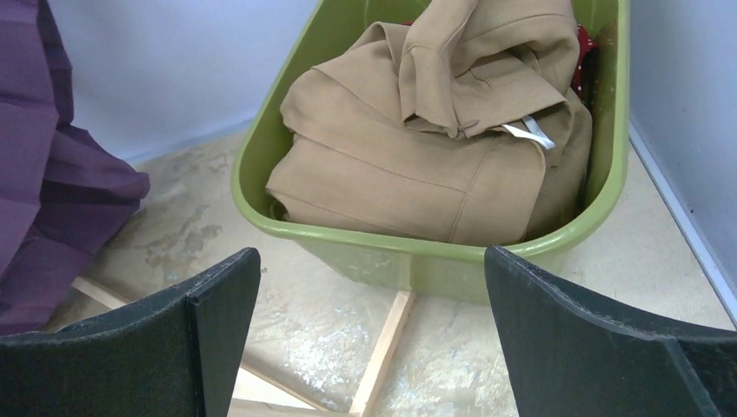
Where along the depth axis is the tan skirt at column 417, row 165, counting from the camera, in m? Close to 0.267 m.
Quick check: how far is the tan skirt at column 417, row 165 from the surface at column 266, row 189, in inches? About 4.8 in, straight-line.
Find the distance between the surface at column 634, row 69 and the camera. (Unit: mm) Somewhere near 417 mm.
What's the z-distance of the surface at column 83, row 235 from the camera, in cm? Its depth is about 52.3 cm.
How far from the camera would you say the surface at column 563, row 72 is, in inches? About 10.5 in from the camera.
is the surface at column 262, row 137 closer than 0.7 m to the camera yes
